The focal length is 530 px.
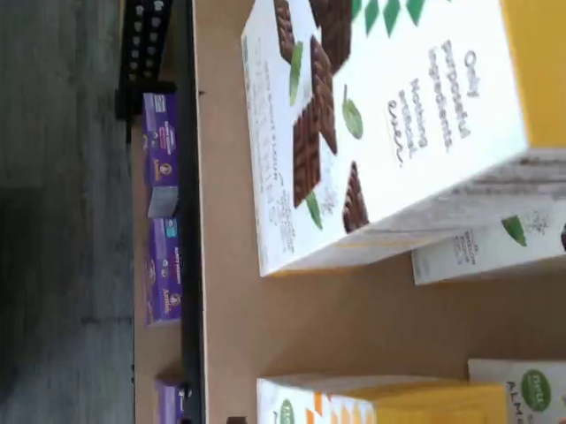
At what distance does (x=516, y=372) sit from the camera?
279 millimetres

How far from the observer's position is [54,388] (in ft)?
2.91

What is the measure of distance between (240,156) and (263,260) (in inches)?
2.43

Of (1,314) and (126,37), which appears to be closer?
(126,37)

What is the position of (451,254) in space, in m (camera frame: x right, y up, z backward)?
(0.084, -0.017, -0.279)

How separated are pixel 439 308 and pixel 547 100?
224 millimetres

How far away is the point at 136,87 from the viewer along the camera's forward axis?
87.2cm

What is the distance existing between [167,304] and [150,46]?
37.0 centimetres

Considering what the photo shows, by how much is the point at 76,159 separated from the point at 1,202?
5.74 inches

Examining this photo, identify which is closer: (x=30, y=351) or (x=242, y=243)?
(x=242, y=243)

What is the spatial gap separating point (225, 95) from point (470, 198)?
0.20 meters

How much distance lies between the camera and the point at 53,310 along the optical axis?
0.91 meters

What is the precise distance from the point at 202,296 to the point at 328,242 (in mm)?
110

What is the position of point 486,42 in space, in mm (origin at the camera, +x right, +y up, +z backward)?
(42, 38, -114)

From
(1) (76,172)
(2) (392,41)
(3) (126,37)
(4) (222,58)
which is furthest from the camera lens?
(1) (76,172)

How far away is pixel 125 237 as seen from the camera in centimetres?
97.9

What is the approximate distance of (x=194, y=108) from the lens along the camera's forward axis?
312 millimetres

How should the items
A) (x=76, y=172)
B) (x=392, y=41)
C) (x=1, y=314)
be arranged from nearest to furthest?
(x=392, y=41)
(x=1, y=314)
(x=76, y=172)

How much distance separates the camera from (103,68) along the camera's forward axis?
1039 mm

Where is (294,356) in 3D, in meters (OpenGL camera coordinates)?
(0.002, -0.071, -0.281)

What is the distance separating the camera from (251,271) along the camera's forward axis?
285mm

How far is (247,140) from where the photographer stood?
0.994 ft

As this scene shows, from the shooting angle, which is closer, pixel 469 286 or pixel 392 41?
pixel 392 41
